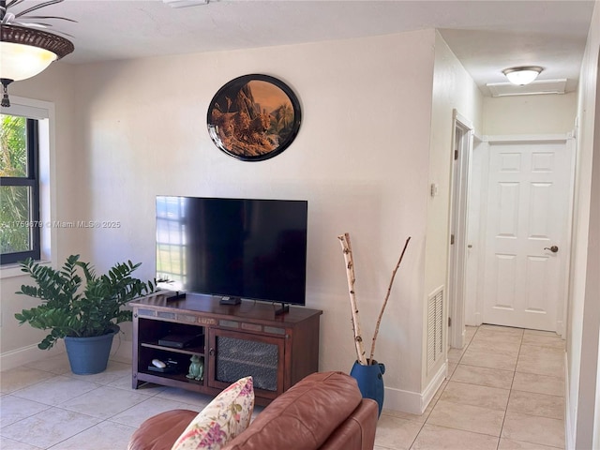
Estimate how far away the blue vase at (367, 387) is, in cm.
323.0
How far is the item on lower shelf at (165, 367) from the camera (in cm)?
376.4
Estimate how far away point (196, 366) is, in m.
3.668
